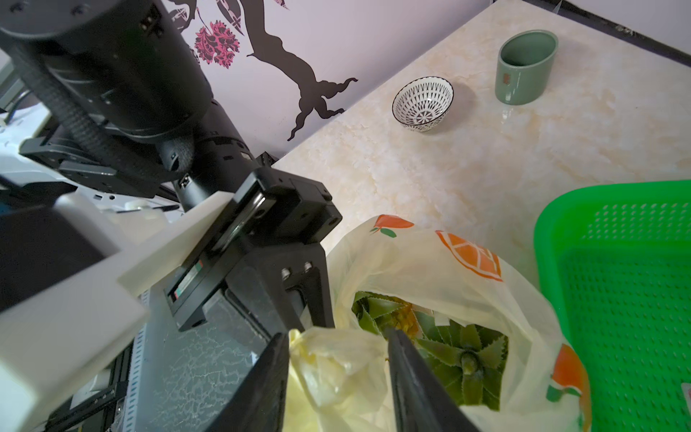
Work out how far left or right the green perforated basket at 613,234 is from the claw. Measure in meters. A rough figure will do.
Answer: Right: 0.34m
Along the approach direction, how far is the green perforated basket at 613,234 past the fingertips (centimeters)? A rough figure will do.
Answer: 20cm
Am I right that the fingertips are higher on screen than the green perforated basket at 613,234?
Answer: No
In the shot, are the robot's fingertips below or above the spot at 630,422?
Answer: Above
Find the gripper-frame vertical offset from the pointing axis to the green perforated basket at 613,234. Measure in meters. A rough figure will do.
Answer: Down: 0.08m
